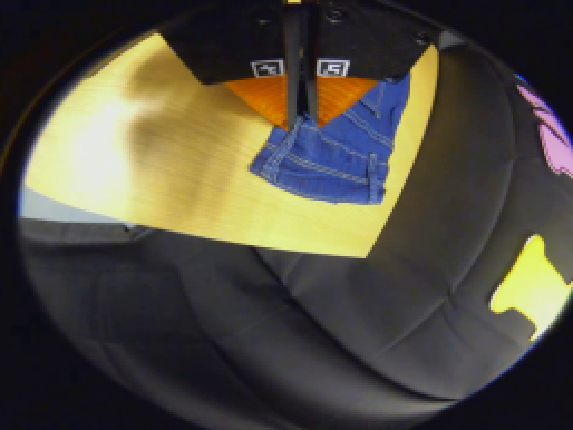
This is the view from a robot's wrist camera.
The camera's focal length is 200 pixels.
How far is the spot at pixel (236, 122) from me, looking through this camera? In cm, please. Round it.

Close to 13 cm.

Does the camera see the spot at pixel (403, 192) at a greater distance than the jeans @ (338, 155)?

yes

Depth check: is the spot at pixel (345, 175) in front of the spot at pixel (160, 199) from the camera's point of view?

no

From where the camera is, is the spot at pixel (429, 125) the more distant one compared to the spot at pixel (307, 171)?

yes

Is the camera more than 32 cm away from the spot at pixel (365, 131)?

no

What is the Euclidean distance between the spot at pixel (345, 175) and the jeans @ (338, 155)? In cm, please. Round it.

Roughly 3 cm in a straight line.

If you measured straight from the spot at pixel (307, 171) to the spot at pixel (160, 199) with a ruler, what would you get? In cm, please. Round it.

My estimate is 13 cm.

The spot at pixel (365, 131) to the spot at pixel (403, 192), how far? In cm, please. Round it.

roughly 24 cm

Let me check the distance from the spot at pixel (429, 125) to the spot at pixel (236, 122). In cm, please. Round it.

Around 46 cm.

